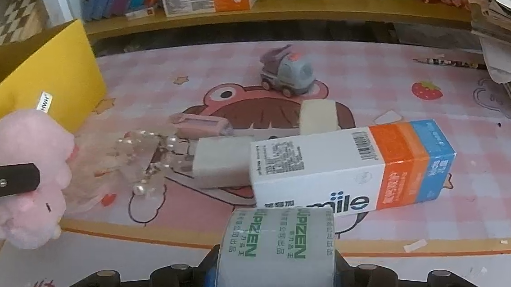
What width must the gripper clear to close on the box at 396,163 in millimetres? Number only. 62
Who is nearer to the camera, the box at 396,163 or the grey toy car? box
I need the actual distance from the plush at 26,135 to the box at 396,163, not the on-screen one. Measure in millimetres. Number only. 260
